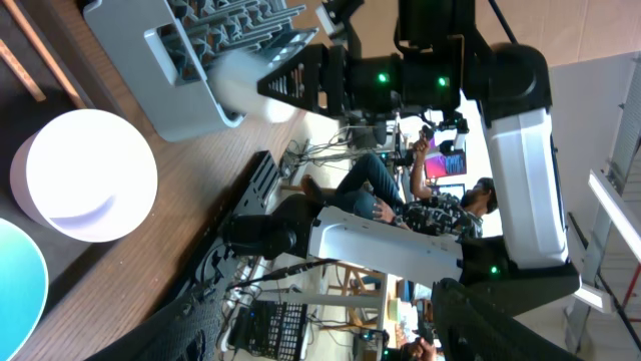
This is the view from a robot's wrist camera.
On which side, left or right, of the fingers is the tan strip seen at [58, 71]?
left
Along the approach axis only, how far from the fingertips to the tan strip seen at [58, 71], in cm?
approx. 24.5 cm
Need the vertical delta between the gripper's pointing axis and the tan strip seen at [58, 71] in end-effector coordinates. Report lengths in cm.
up 3.1 cm
